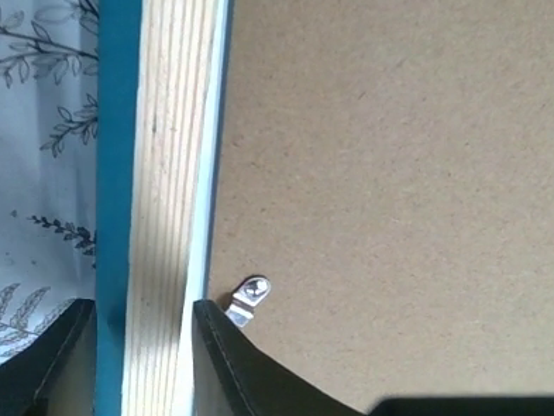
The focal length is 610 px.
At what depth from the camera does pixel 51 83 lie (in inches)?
4.56

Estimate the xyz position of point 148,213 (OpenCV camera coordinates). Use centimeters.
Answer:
(-3.0, 0.1, 13.7)

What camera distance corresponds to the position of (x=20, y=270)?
5.25 inches

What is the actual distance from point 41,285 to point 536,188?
0.175 m

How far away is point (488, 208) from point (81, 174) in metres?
0.148

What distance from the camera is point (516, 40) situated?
0.616 feet

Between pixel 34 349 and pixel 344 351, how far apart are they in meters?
0.143

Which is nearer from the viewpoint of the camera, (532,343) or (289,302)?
(289,302)

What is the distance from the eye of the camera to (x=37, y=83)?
0.374 ft

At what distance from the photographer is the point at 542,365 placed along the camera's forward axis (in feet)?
1.022

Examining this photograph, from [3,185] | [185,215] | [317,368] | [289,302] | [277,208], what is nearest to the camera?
[3,185]

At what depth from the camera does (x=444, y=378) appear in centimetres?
27.2

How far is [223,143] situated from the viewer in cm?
14.9

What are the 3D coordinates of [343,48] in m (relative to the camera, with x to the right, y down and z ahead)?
(0.015, -0.039, 0.155)

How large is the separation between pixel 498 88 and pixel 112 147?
0.121 meters

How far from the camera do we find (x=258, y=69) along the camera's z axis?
5.68 inches

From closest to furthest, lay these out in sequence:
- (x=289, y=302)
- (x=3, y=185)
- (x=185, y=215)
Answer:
1. (x=3, y=185)
2. (x=185, y=215)
3. (x=289, y=302)

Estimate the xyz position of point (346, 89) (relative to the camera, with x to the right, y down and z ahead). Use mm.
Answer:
(17, -30, 163)

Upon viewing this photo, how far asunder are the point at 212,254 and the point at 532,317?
0.175 m

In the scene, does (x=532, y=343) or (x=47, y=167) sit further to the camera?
(x=532, y=343)

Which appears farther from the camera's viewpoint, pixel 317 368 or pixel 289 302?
pixel 317 368

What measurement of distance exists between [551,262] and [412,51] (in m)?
0.138

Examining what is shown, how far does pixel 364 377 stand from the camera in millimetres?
239
